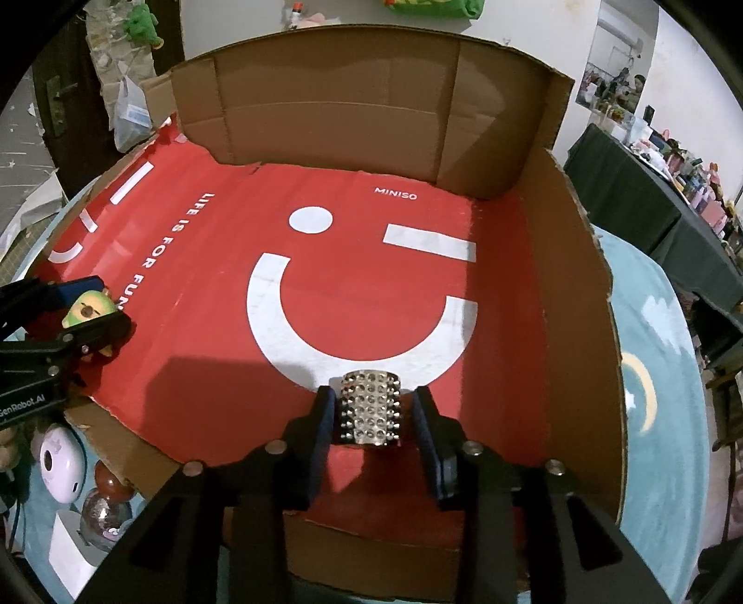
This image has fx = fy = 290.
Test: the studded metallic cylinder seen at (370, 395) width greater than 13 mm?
Yes.
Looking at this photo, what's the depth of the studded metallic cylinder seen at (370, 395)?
Looks like 110 mm.
